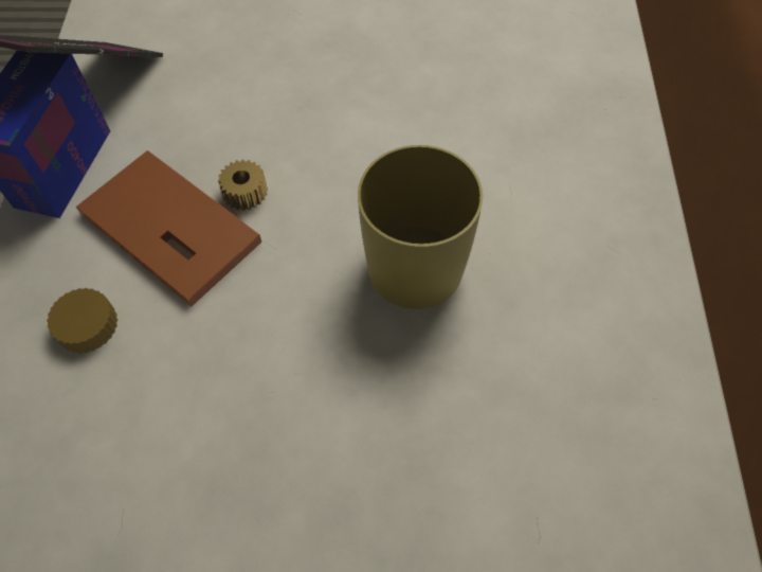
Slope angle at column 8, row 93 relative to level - 0 degrees
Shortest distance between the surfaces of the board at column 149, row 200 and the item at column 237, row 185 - 0.8 centimeters
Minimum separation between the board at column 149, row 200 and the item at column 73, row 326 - 3.9 centimeters
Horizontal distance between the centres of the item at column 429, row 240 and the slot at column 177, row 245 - 19.1 centimeters
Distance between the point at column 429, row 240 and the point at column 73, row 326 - 28.1 centimeters
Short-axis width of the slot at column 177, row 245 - 0.9 centimeters
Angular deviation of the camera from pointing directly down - 29 degrees
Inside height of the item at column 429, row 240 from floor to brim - 9.4 centimeters
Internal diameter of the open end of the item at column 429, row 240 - 8.2 centimeters
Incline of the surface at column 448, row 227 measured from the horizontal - 85 degrees
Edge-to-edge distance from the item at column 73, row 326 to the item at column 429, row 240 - 19.6 centimeters
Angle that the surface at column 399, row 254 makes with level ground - 89 degrees
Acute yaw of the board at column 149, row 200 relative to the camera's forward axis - 49 degrees
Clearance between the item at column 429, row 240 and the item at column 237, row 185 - 10.4 centimeters
